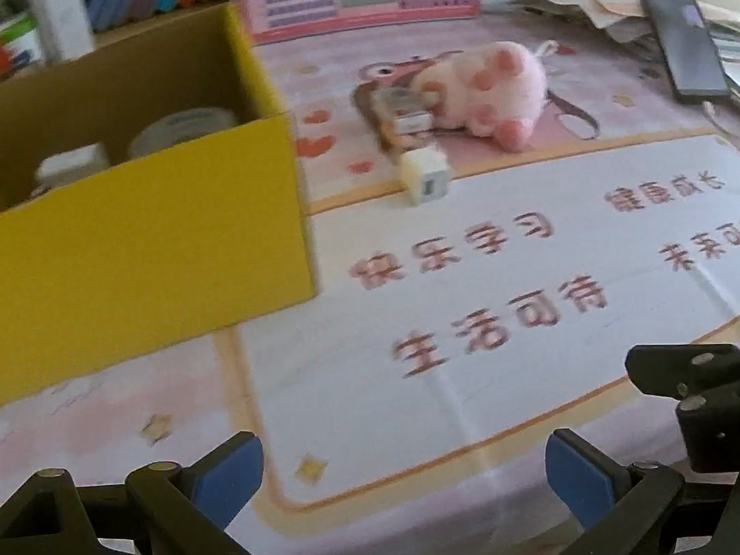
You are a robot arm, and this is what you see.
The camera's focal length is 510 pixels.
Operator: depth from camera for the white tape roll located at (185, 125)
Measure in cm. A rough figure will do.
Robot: 35 cm.
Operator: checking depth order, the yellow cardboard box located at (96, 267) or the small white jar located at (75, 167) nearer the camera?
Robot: The yellow cardboard box.
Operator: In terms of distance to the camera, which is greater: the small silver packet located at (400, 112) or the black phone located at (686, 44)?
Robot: The black phone.
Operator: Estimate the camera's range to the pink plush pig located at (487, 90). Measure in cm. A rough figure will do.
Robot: 37 cm.
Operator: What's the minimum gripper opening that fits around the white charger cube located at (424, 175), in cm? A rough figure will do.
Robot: 4 cm.
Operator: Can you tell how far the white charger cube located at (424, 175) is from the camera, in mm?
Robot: 329 mm.
